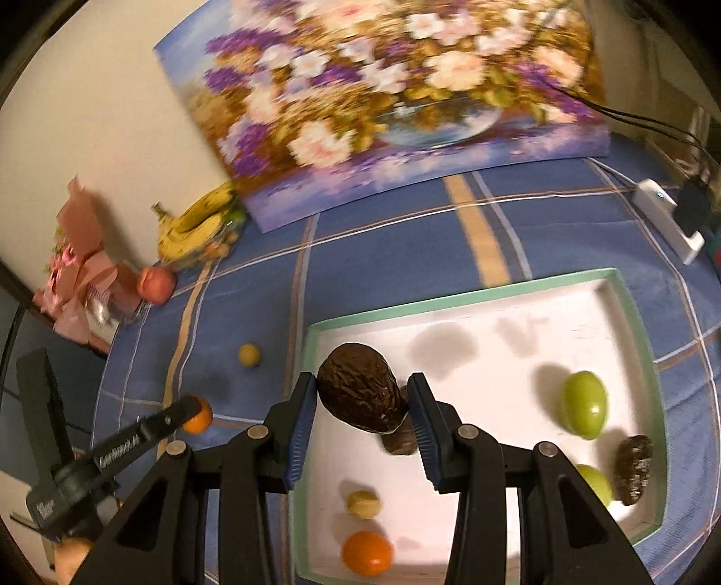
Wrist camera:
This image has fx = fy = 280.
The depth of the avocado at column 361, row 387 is one hundred nine millimetres.
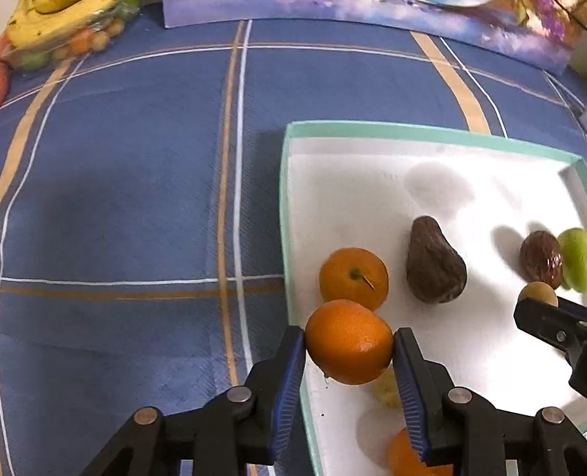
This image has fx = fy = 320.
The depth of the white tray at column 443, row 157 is two hundred sixteen millimetres.
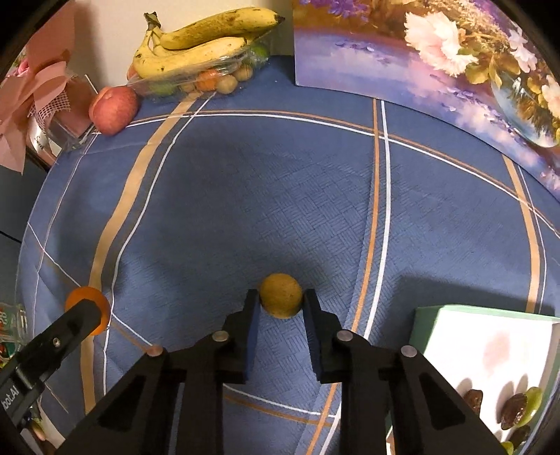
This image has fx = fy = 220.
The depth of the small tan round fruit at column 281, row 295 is one hundred fourteen millimetres.
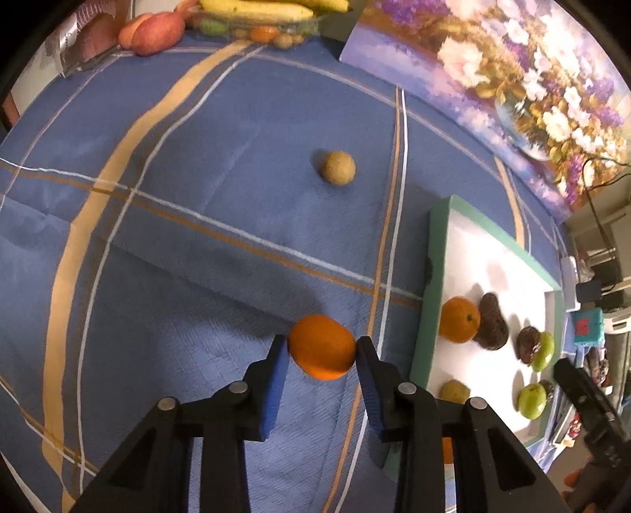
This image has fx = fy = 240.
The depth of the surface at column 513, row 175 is three hundred millimetres.
